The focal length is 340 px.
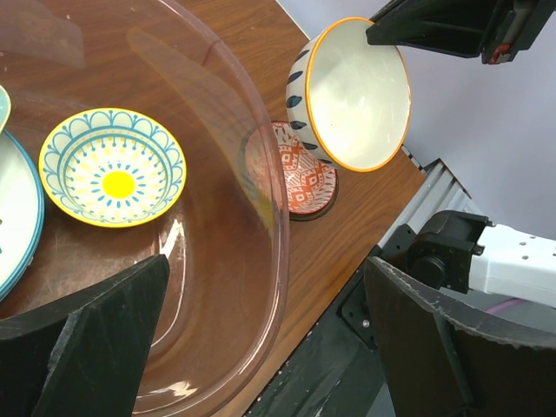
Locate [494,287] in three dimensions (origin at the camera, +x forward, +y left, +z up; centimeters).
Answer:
(33.9, -21.4, -7.7)

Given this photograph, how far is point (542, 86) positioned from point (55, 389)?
2.118 feet

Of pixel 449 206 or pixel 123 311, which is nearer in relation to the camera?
pixel 123 311

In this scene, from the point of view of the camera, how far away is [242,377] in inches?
7.84

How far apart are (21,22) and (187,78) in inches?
5.68

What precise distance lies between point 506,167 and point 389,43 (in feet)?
1.48

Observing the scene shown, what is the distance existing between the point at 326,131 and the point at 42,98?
11.83 inches

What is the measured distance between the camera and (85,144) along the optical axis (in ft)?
1.08

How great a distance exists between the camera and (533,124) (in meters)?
0.53

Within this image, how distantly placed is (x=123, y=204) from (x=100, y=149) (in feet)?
0.20

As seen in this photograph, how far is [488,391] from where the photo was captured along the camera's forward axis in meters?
0.06

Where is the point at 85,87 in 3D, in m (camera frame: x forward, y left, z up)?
(0.358, 0.211, 0.132)

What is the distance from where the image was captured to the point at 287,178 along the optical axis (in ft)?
1.45

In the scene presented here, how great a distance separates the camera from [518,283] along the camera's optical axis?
325mm

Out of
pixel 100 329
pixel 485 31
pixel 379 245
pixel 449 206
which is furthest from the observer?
pixel 449 206

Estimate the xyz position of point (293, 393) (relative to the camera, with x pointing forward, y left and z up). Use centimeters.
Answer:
(36.0, -1.0, -19.6)

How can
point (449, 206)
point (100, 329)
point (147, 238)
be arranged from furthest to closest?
point (449, 206) > point (147, 238) > point (100, 329)

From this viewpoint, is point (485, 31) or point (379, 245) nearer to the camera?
point (485, 31)

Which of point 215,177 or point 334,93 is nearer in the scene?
point 334,93

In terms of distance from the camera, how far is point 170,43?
299 mm

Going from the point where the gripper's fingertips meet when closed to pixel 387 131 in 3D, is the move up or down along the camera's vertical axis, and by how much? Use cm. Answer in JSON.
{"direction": "up", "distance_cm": 9.2}

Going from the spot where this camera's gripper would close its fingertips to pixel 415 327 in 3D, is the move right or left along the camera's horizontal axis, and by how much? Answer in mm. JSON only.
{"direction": "right", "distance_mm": 45}

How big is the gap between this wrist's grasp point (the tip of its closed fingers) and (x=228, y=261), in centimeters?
24.6

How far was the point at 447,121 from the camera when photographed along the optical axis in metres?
0.61

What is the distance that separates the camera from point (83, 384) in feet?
0.28

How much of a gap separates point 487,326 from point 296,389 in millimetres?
334

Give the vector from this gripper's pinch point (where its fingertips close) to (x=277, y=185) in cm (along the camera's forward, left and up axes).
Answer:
(10.9, -0.4, 4.4)
